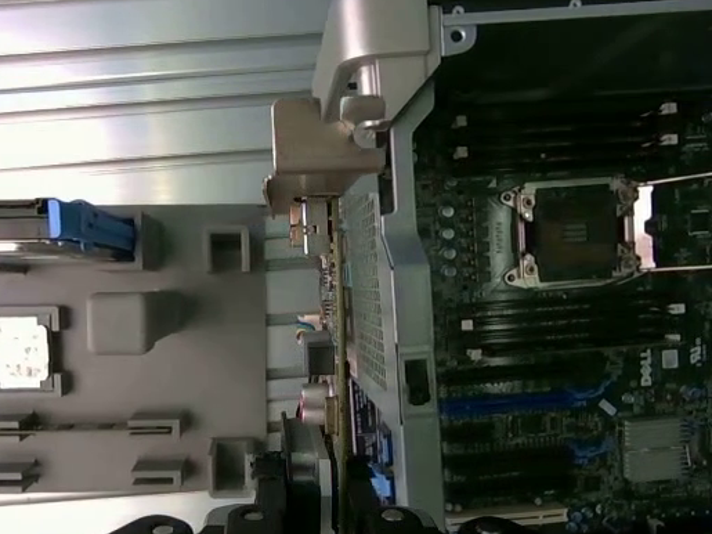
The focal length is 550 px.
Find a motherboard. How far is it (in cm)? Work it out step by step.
Pixel: (570, 215)
Edges: (570, 103), (570, 531)
Apparent size = 531 - 103 = 428 px
True size ≈ 30.2 cm
Distance = focal length · true size / apparent size = 550 · 30.2 / 428 = 38.8 cm
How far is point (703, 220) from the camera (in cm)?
38.1
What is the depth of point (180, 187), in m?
0.392
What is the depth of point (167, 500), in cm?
40.6
